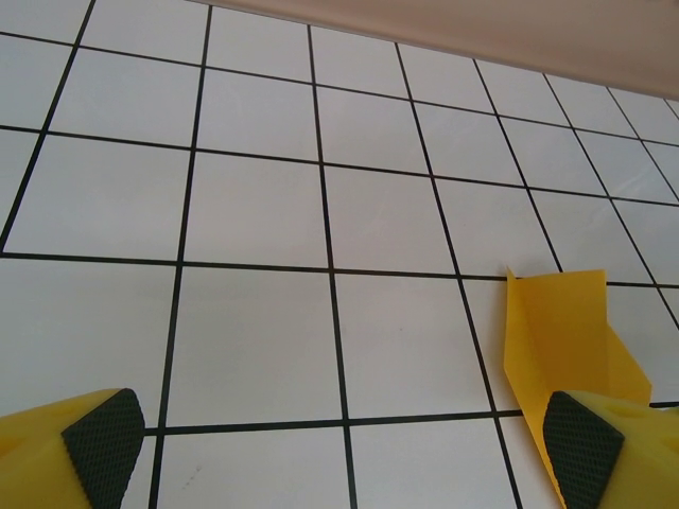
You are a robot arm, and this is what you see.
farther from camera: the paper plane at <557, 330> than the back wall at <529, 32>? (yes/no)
No.
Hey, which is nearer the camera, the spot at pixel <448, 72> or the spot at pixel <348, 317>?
The spot at pixel <348, 317>.
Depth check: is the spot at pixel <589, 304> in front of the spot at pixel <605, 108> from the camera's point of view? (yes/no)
Yes.
